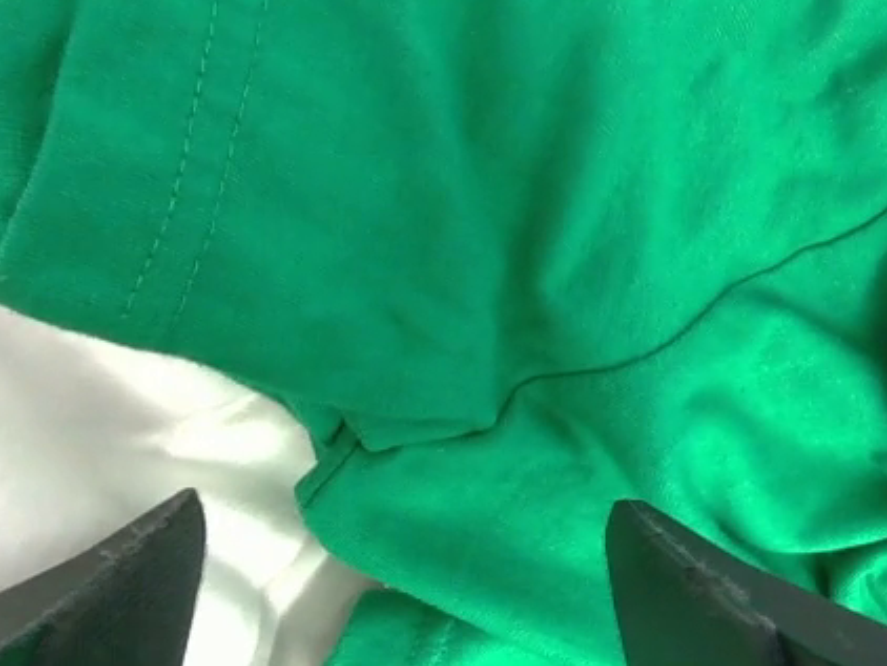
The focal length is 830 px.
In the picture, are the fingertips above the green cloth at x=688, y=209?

no

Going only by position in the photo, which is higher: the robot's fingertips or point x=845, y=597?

the robot's fingertips

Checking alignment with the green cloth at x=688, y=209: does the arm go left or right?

right

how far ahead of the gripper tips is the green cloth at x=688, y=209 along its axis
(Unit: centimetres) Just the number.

3.6

